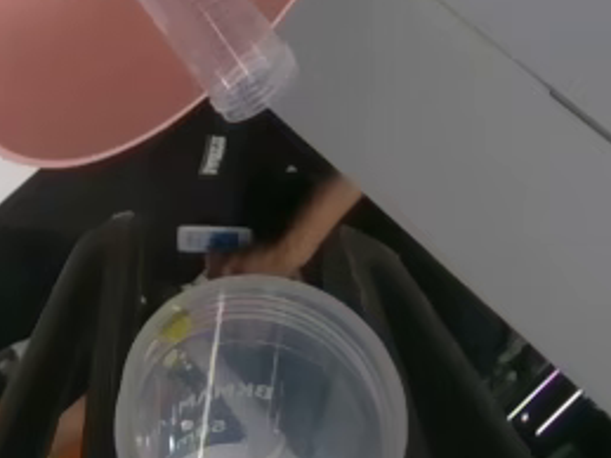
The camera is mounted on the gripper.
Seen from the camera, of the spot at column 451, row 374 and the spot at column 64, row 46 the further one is the spot at column 64, row 46.
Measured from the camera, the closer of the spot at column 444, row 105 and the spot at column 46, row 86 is the spot at column 46, row 86.
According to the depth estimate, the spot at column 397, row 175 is 622 mm from the camera.
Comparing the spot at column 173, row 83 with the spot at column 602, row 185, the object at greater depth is the spot at column 602, row 185.
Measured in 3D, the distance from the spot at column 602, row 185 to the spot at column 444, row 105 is 106 mm.
